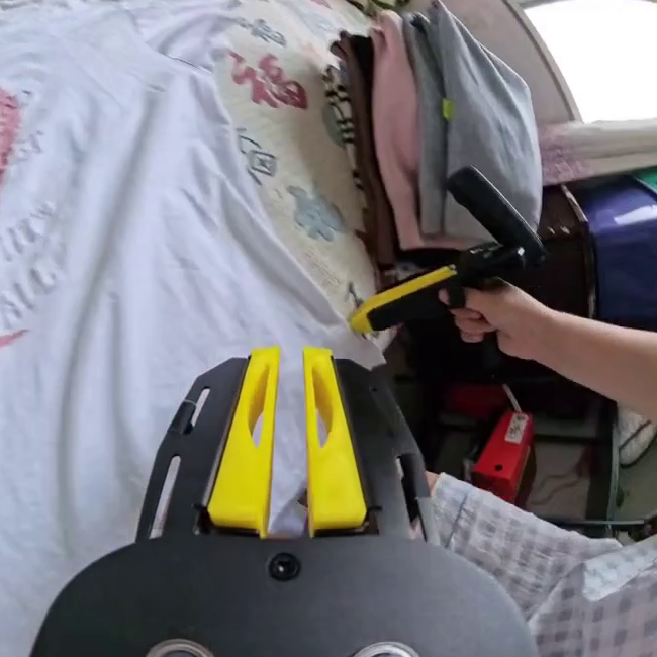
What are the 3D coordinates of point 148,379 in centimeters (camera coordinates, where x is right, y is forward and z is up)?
(-14.7, 19.9, -4.1)

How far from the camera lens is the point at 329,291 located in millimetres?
380

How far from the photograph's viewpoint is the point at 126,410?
0.178 m

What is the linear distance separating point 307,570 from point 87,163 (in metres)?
0.307

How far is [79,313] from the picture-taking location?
0.536 feet

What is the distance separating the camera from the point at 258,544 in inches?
1.82

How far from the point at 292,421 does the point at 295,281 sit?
164mm

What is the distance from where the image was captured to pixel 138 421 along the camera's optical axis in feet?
0.601

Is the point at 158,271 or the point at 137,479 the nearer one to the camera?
the point at 137,479

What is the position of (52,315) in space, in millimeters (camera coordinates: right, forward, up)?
(-202, 145, 13)

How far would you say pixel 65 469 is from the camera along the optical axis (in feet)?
0.428

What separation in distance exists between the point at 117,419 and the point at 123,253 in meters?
0.138

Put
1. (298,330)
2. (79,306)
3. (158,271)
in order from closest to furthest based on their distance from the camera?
1. (79,306)
2. (158,271)
3. (298,330)

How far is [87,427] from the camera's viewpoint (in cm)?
15.1

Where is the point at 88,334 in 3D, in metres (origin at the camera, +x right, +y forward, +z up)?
(-0.182, 0.167, -0.002)

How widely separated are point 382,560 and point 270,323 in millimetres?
270

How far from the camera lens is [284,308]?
0.321m

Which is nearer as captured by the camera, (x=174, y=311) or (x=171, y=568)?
(x=171, y=568)

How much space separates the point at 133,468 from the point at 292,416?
0.172 meters

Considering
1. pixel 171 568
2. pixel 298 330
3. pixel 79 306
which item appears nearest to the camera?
pixel 171 568

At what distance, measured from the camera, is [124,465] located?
0.167m

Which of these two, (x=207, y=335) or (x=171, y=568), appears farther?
(x=207, y=335)

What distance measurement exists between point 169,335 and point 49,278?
0.373 feet
